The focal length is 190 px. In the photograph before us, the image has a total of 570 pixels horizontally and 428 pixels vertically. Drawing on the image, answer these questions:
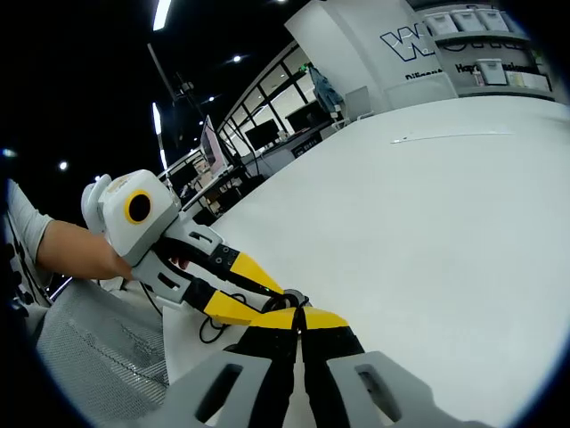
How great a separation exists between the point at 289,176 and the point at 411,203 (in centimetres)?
41.5

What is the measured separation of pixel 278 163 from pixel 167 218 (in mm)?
2192

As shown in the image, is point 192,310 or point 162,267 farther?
point 192,310

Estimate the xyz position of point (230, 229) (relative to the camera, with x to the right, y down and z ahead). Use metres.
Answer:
(-0.153, 0.024, 0.445)

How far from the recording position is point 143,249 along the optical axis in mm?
129

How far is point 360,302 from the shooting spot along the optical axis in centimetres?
12.4

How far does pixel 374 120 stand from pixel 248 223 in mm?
745

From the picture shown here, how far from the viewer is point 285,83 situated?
2.99m

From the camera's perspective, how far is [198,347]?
0.514 feet

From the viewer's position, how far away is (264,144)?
7.925 ft

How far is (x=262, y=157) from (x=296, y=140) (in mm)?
533

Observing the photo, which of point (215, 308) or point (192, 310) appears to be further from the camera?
point (192, 310)

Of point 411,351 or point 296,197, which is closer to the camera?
point 411,351

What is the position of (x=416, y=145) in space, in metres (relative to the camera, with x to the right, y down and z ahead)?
(0.243, -0.145, 0.293)

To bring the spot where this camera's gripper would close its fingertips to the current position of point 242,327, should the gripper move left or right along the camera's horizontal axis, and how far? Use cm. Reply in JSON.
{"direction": "left", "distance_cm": 5.3}

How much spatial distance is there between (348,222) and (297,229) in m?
0.08

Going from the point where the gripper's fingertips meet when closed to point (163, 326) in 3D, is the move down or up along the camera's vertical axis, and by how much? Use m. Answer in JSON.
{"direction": "down", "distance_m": 0.117}

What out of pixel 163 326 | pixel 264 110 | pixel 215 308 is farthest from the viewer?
pixel 264 110

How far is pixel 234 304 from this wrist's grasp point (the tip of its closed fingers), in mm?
46

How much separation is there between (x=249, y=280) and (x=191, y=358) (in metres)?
0.13

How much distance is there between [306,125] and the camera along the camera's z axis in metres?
2.70

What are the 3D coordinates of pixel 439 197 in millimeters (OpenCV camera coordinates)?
(159, -24, 158)

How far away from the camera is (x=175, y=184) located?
9.265ft

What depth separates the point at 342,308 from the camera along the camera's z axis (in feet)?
0.42

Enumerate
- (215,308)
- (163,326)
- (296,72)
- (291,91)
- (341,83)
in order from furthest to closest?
(291,91), (296,72), (341,83), (163,326), (215,308)

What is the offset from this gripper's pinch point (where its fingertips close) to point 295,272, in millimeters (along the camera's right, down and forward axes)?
(-1, -6, 68)

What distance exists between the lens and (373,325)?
0.10m
